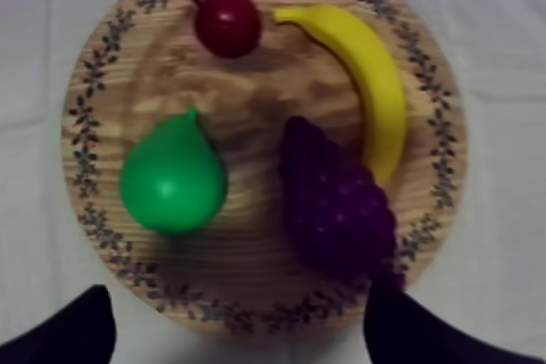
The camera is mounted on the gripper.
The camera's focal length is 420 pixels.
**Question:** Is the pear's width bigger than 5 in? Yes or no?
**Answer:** no

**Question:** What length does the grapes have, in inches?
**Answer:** 4 in

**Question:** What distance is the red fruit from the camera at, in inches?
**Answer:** 10 in

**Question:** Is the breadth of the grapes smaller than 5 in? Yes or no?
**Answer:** yes

